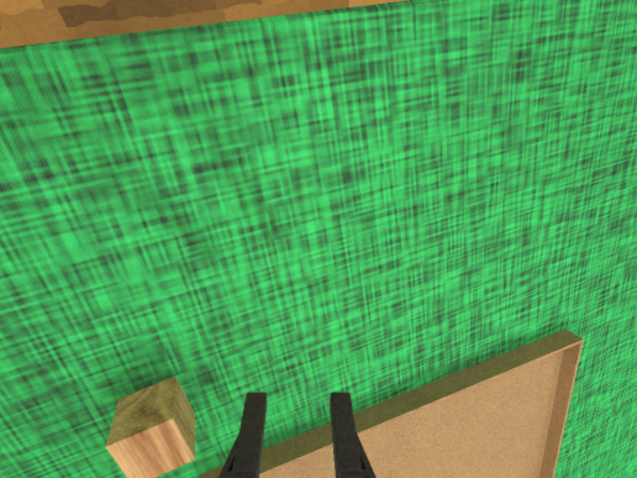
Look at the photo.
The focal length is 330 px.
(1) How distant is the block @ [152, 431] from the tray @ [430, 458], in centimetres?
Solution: About 18.6 cm, straight-line.
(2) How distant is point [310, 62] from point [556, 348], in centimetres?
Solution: About 22.7 cm, straight-line.
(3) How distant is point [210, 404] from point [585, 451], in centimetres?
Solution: About 35.1 cm, straight-line.
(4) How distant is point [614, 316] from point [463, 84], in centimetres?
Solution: About 22.3 cm, straight-line.
